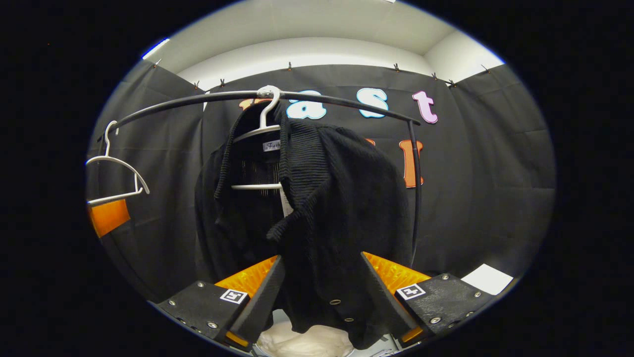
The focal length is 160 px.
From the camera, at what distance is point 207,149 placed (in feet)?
3.076

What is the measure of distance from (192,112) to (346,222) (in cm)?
132.1

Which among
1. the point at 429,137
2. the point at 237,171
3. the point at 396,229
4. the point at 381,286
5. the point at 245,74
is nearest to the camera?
the point at 381,286

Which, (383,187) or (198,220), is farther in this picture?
(198,220)

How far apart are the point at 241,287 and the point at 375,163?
197 millimetres

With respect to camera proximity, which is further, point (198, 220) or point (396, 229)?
point (198, 220)

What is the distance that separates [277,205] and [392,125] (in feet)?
2.855

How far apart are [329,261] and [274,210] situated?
12.3cm

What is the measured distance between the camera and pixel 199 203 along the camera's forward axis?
10.10 inches

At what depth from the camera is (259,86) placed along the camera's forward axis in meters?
0.897

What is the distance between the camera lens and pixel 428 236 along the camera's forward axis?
84.3 centimetres

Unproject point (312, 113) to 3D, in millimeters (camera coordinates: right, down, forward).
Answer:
(-40, -459, 859)

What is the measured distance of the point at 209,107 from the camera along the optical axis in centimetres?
91.6

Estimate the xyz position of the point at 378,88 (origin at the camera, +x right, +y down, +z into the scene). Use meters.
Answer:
(0.390, -0.695, 0.819)

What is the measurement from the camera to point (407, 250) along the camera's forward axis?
0.170 m

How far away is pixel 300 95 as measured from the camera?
25.8 cm

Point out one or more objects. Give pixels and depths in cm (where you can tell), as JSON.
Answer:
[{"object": "black knit cardigan", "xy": [317, 208], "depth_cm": 18.5}, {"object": "white hanger", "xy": [261, 130]}]

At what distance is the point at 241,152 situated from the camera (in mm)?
250
